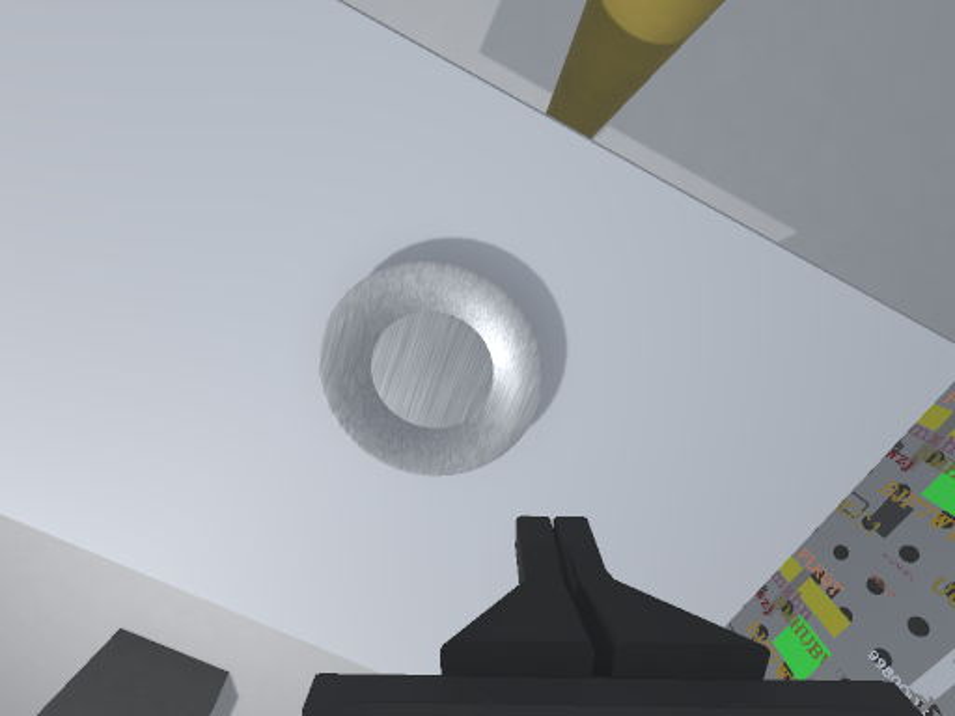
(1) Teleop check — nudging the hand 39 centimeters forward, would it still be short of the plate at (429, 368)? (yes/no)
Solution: no
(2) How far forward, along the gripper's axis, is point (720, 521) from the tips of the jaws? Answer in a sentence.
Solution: The approach depth from the fingertips to point (720, 521) is about 20.3 centimeters.
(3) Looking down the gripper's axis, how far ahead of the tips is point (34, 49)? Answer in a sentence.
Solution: To be level with point (34, 49), the gripper must still advance 22.6 centimeters.
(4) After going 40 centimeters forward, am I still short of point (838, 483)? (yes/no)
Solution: no
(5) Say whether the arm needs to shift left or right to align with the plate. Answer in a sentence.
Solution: The plate lies to the gripper's left.
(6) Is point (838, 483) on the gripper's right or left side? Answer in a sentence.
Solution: Aligning the TCP with point (838, 483) requires a shift to the right.
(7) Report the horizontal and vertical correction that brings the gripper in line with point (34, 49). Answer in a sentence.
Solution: Along its own axes, the gripper should go toward point (34, 49) by 31.2 centimeters to the left and 19.0 centimeters up.
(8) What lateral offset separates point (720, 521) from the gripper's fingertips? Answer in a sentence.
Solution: The arm's lateral step to align the jaws with point (720, 521) is 18.2 centimeters to the right.
